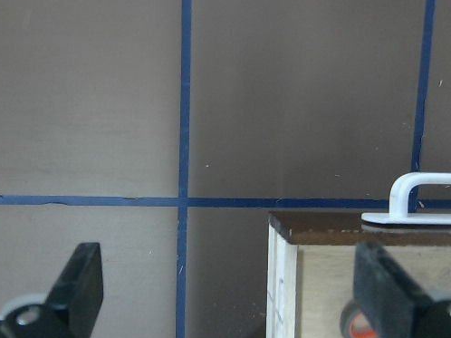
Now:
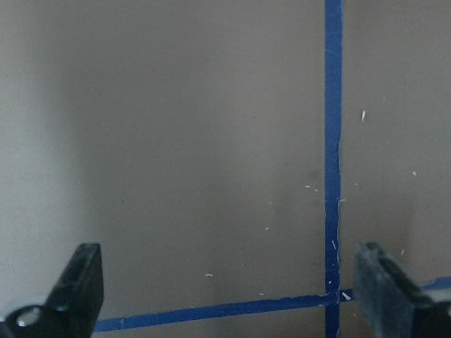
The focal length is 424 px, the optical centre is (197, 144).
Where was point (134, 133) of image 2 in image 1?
[309, 76]
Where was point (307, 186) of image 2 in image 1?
[404, 123]
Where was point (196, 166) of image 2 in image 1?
[341, 101]
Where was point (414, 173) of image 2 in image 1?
out of view
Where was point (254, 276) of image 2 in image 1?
[365, 180]
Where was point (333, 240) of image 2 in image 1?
[416, 161]
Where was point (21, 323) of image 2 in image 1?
on the gripper
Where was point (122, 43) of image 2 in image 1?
[312, 24]
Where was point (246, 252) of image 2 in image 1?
[362, 162]
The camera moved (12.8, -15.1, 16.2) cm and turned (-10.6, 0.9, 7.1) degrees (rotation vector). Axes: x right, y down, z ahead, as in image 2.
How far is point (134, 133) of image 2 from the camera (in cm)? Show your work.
Same point in image 1: (309, 76)
Lens distortion: small
With the camera's turn undone = (309, 76) rotated by (10.6, -0.9, -7.1) degrees = (293, -21)
Shift in x = 293 - 134 = 159 px
Pixels from centre = 293 - 197 = 96 px
Depth = (focal length × move right - pixels from centre × move ahead) / shift = (424 × 12.8 - 96 × 16.2) / 159 = (5427.2 - 1555.2) / 159 = 3872 / 159 = 24.4 cm
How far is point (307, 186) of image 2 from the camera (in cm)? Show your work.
Same point in image 1: (404, 123)
Lens distortion: small
With the camera's turn undone = (404, 123) rotated by (10.6, -0.9, -7.1) degrees = (393, 17)
Shift in y = 17 - 186 = -169 px
Pixels from centre = 17 - 144 = -127 px
Depth = (focal length × move down - pixels from centre × move ahead) / shift = (424 × (-15.1) - (-127) × 16.2) / (-169) = (-6402.4 - (-2057.4)) / (-169) = -4345 / (-169) = 25.7 cm
